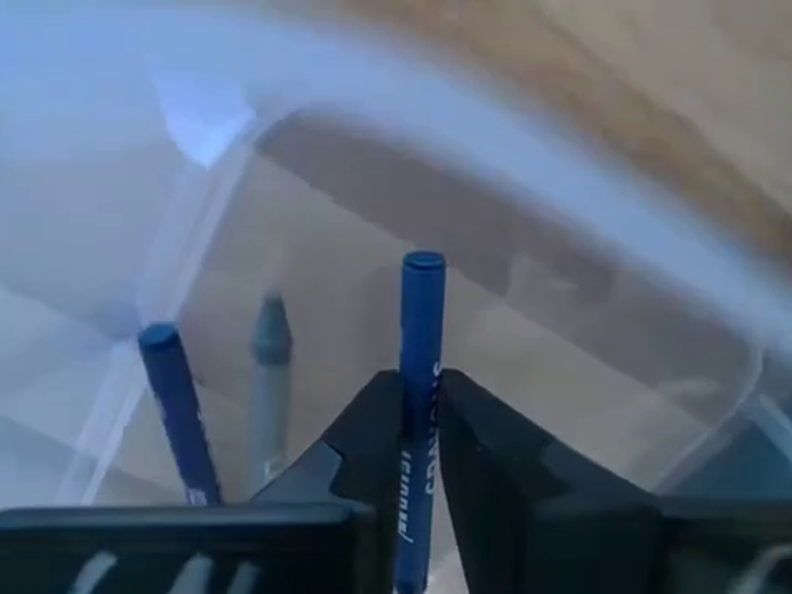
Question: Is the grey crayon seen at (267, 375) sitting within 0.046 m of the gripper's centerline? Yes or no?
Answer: yes

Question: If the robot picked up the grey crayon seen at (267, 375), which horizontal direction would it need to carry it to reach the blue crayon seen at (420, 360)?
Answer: right

